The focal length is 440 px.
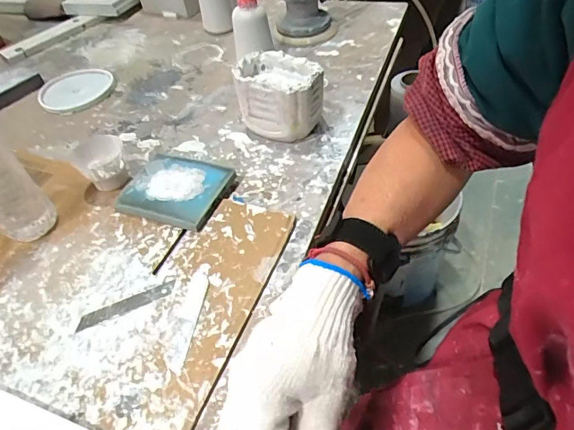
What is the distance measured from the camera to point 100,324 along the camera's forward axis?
0.425 meters

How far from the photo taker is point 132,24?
92.1 centimetres

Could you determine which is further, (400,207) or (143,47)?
(143,47)

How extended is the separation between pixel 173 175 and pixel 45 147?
0.243 m

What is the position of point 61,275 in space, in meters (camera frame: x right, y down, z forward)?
(-0.244, 0.065, 0.472)

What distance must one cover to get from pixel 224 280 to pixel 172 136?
0.275 m

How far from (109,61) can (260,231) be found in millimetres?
529

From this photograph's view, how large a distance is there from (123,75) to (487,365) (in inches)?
27.95

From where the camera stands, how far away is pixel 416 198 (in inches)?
12.28

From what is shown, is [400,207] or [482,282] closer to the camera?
[400,207]

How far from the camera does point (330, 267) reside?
0.286 meters

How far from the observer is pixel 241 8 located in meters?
0.666

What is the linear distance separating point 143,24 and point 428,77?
814mm

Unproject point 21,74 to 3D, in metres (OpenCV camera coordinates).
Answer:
(-0.456, -0.241, 0.751)

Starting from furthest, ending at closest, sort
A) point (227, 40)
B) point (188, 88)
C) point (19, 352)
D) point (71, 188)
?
1. point (227, 40)
2. point (188, 88)
3. point (71, 188)
4. point (19, 352)

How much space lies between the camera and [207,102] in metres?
0.676

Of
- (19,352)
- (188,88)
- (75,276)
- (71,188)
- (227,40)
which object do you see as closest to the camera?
(19,352)

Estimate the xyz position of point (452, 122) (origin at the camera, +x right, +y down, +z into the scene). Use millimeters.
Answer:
(114, -64, 301)

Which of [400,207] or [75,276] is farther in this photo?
[75,276]

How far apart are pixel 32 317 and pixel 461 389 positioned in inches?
15.80

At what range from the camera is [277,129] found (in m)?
0.576

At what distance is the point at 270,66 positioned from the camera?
1.974 feet

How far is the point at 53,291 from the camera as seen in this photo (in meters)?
0.460
